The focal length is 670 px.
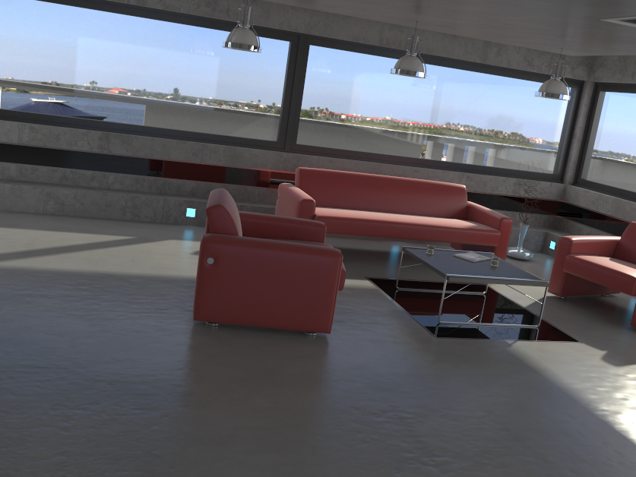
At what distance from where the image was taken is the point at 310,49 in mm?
8480

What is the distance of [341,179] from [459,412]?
4.27m

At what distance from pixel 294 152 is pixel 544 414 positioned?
5194 millimetres

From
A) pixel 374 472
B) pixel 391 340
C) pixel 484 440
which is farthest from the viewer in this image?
pixel 391 340

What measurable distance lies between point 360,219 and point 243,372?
130 inches

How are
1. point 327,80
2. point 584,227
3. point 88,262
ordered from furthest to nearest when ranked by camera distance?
point 584,227 → point 327,80 → point 88,262

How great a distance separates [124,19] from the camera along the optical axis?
25.5ft

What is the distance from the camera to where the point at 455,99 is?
921 centimetres

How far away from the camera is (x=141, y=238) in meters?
7.16

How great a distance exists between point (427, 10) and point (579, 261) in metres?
2.92

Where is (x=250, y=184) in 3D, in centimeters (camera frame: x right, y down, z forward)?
(-86, -68, 854)

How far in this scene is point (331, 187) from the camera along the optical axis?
7949 mm

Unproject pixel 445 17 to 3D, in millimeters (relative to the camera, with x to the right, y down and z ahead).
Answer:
(1213, -2105, 6364)

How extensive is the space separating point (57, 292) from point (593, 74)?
776 centimetres

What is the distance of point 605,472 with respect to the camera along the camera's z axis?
12.2ft

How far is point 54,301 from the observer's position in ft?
16.4

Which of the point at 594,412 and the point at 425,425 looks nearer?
the point at 425,425

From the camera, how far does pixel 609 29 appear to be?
224 inches

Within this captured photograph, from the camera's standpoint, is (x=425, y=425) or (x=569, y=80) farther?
(x=569, y=80)

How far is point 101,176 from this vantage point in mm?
7997

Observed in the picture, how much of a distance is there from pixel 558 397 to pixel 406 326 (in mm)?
1377

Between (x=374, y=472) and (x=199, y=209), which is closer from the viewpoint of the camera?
(x=374, y=472)

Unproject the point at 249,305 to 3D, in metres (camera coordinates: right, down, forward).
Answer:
(-0.50, 0.49, 4.90)
